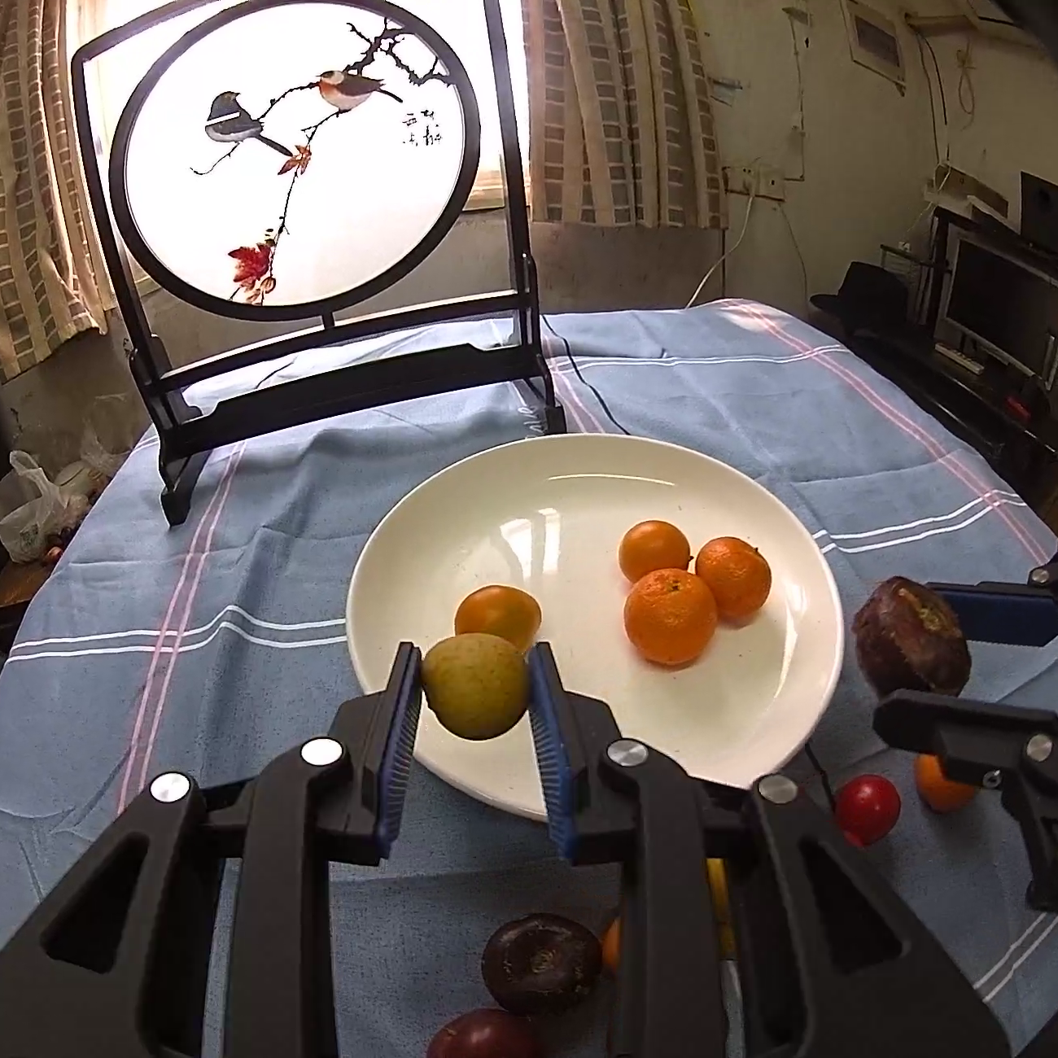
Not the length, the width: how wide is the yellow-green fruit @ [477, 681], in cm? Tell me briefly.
A grasp on the yellow-green fruit @ [477, 681] requires a jaw opening of about 2.3 centimeters.
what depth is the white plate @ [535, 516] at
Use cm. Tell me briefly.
The distance between the lens and the white plate @ [535, 516] is 31.6 centimeters.
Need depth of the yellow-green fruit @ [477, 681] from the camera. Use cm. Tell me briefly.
From the lens, the yellow-green fruit @ [477, 681] is about 10.6 centimeters away.
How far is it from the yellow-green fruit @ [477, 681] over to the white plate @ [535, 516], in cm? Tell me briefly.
From the yellow-green fruit @ [477, 681] to the white plate @ [535, 516] it is 21.9 centimeters.
